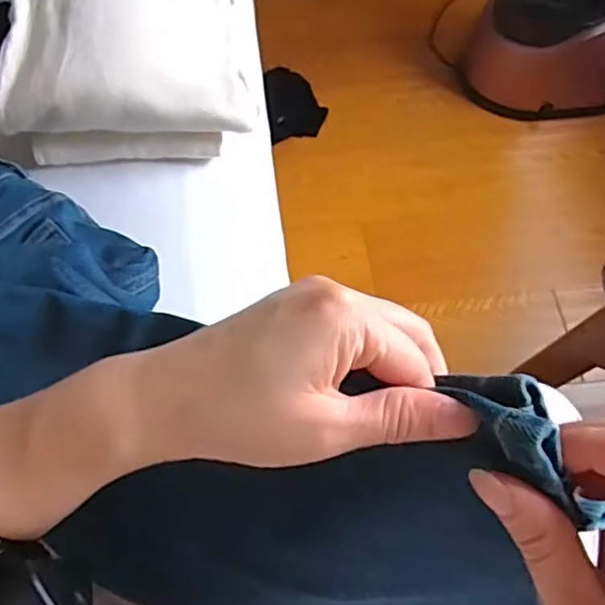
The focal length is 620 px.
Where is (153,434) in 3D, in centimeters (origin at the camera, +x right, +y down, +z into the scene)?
(-5.2, 4.6, 21.6)

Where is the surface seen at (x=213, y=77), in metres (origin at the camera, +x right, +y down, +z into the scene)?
(-0.081, -0.202, 0.550)

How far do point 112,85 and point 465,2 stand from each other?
1056 mm

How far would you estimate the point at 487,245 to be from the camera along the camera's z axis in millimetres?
1074

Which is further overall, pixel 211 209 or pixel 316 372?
pixel 211 209

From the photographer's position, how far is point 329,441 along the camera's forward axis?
21.7 cm

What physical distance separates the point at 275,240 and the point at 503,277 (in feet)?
1.672

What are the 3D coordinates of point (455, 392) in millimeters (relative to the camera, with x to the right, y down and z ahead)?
(53, 31, 227)

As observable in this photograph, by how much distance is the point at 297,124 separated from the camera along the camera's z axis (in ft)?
3.999

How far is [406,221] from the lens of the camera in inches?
43.12

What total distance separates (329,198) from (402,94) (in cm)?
29.9

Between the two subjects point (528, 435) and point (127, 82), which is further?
point (127, 82)

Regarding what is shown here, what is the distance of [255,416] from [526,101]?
118.0 centimetres

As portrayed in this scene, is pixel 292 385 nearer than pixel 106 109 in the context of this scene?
Yes

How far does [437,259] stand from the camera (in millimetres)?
1072

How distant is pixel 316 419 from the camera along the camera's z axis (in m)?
0.213

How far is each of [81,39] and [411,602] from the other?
19.21 inches

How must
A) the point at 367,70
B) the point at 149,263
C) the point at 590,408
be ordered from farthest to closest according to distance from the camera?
1. the point at 367,70
2. the point at 590,408
3. the point at 149,263

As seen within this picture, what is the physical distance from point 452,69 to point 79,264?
103.7 centimetres

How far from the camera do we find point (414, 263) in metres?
1.075

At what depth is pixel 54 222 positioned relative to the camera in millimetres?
522

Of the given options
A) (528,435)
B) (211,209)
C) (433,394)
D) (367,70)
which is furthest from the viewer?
(367,70)

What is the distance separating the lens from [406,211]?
1.100 m
